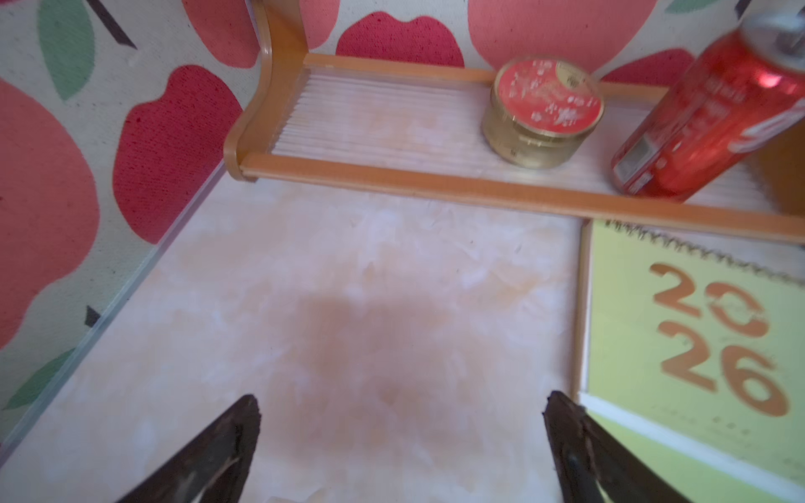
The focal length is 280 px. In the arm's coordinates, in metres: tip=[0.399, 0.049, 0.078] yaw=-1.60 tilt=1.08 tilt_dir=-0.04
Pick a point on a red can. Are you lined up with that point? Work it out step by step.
Red can: pixel (694, 147)
Going straight down, the gripper lands at: (394, 426)
Gap right in the picture: about 0.206 m
Gap up in the picture: about 0.149 m
Picture right, in the arm's axes = (cos(yaw), sin(yaw)) = (cos(-1.60), sin(-1.60)) = (-0.029, -1.000)
Picture up, in the arm's axes = (-sin(yaw), cos(yaw)) = (1.000, -0.029)
Move = gap right * picture right + gap up * picture up = 0.206 * (-0.029, -1.000) + 0.149 * (1.000, -0.029) = (0.143, -0.210) m
Goal = tip + move = (0.399, 0.049) + (0.143, -0.210) = (0.542, -0.161) m
Distance to move = sqrt(0.143^2 + (-0.210)^2) = 0.254 m
Lined up (within 0.02 m)? 0.254 >= 0.02, so no
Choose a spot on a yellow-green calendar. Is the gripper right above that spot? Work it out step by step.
Yellow-green calendar: pixel (692, 330)
Going straight down, the gripper lands at: (394, 426)
Gap right in the picture: about 0.193 m
Gap up in the picture: about 0.049 m
Picture right, in the arm's axes = (cos(yaw), sin(yaw)) = (cos(-1.60), sin(-1.60)) = (-0.029, -1.000)
Picture up, in the arm's axes = (-sin(yaw), cos(yaw)) = (1.000, -0.029)
Move = gap right * picture right + gap up * picture up = 0.193 * (-0.029, -1.000) + 0.049 * (1.000, -0.029) = (0.043, -0.194) m
Goal = tip + move = (0.399, 0.049) + (0.043, -0.194) = (0.442, -0.145) m
Distance to move = sqrt(0.043^2 + (-0.194)^2) = 0.199 m
Lined up (within 0.02 m)? 0.199 >= 0.02, so no
